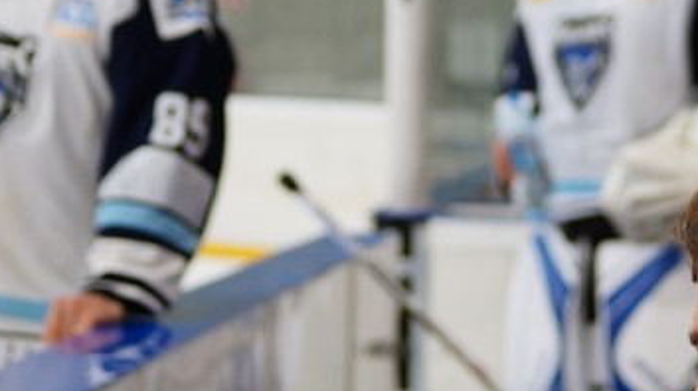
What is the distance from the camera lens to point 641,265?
4475mm

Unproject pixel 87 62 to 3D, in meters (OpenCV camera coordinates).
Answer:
(-0.37, -0.19, 3.05)

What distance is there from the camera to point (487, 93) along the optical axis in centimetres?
690

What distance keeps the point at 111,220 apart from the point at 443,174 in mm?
2823

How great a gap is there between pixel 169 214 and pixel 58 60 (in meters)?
0.29

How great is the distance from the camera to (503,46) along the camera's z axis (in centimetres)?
732

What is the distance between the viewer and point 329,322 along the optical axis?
12.1 ft

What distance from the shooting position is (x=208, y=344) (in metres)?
2.74

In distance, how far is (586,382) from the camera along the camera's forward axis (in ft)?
15.0

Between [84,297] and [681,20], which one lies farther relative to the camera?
[681,20]

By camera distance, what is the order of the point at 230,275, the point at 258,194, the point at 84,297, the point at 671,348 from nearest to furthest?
the point at 84,297, the point at 230,275, the point at 671,348, the point at 258,194

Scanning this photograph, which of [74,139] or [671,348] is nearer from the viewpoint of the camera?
[74,139]

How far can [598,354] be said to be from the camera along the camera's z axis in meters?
4.55

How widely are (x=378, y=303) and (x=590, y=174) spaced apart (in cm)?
72

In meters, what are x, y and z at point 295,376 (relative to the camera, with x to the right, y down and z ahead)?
(-0.08, 0.28, 3.34)

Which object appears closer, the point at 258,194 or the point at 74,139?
the point at 74,139

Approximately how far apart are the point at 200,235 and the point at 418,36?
95.7 inches

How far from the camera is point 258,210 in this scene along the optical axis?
1025cm

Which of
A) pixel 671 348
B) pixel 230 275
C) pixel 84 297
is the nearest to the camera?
pixel 84 297

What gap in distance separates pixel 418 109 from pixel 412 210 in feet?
1.66

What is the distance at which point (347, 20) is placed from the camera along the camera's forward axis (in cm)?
1161

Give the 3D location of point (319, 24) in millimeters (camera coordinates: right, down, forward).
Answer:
(-160, -933, 11675)

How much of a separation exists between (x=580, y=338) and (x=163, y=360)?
2167 mm
